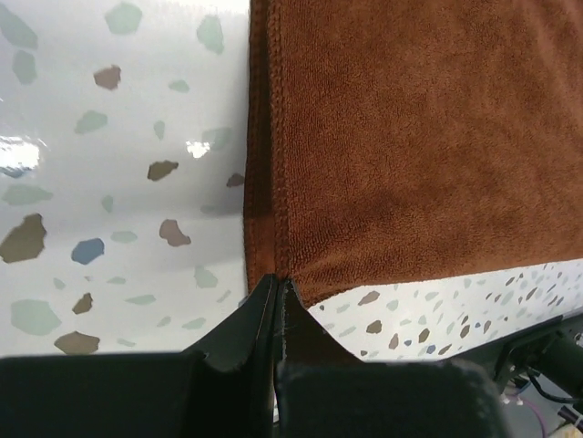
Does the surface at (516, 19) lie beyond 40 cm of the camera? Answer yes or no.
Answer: no
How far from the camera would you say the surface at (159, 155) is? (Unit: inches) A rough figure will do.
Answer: 7 in
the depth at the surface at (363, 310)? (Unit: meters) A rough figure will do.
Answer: 0.29 m
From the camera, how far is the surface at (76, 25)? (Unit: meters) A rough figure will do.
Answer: 0.13 m
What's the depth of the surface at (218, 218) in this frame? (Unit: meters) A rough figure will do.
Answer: 0.20 m
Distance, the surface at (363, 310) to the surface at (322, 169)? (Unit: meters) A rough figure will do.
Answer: 0.17 m
